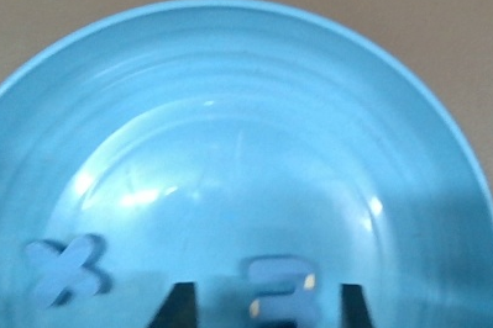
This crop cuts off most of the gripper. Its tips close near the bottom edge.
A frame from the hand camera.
Do you know how far the fingertips are from the blurred pale blue letter?
Answer: 1.4 centimetres
Does reaching the blue plate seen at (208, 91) mean moving the hand left or right?
Answer: left
Report the depth value at the blue plate.
Answer: 18.3 centimetres
